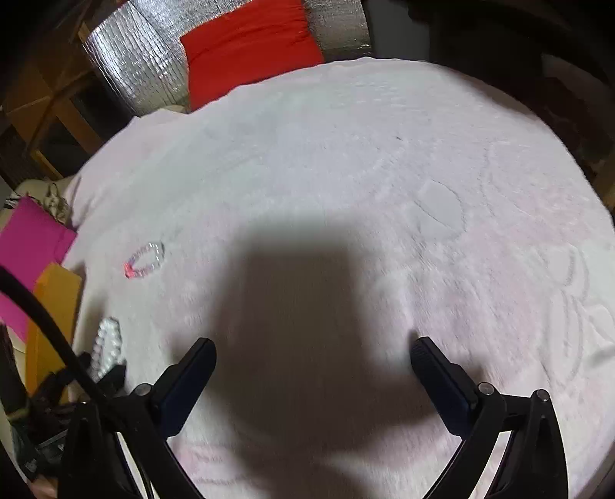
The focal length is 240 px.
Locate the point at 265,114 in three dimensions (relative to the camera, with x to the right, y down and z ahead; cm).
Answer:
(-6.6, -22.7, 28.3)

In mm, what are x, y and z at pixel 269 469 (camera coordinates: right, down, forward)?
(-25, 119, 104)

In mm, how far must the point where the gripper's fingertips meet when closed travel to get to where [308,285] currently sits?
36

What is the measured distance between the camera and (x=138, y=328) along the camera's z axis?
0.17 m

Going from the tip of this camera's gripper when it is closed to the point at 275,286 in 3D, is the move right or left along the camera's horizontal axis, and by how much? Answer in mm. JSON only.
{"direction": "left", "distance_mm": 25}

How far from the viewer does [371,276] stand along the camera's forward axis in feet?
0.48

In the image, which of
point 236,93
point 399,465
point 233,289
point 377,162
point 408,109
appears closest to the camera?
point 399,465

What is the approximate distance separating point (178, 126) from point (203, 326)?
500 mm

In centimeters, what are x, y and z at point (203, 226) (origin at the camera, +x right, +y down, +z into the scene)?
(-10.0, -4.1, 20.0)

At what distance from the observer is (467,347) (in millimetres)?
111

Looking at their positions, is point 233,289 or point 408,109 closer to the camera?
point 233,289

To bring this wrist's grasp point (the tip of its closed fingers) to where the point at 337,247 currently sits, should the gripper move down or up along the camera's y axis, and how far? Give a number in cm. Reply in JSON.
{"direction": "up", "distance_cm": 5.3}

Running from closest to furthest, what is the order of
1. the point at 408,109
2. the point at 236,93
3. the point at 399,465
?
the point at 399,465 < the point at 408,109 < the point at 236,93

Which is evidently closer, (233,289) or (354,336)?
(354,336)

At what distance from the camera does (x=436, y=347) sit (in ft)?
0.33

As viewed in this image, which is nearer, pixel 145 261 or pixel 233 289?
pixel 233 289

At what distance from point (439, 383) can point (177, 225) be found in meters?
0.25

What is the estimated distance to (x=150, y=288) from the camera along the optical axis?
186mm

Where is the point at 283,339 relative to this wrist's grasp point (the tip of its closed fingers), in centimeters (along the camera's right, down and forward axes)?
(-1.8, 0.6, 1.1)

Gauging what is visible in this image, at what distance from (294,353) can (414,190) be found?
147 millimetres

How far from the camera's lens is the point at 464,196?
15.3cm

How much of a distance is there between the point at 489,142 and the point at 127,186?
0.57m

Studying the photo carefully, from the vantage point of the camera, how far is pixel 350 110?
0.776 ft

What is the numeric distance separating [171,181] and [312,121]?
199 millimetres

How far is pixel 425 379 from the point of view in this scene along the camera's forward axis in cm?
9.8

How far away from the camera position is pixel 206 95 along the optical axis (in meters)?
0.49

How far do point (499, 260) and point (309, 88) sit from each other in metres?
0.37
